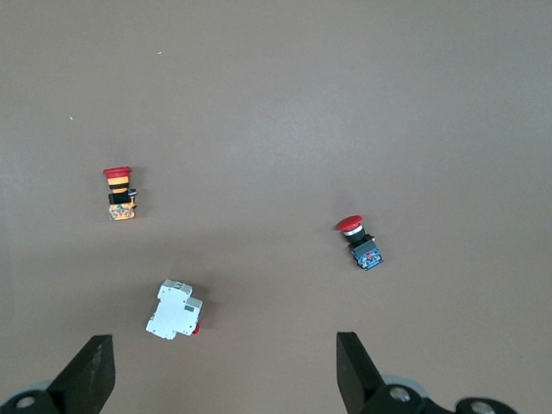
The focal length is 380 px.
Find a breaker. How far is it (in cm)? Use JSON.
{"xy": [174, 310], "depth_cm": 55.5}
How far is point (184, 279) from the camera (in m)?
0.59
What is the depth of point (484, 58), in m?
0.57
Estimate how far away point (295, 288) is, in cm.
59.0
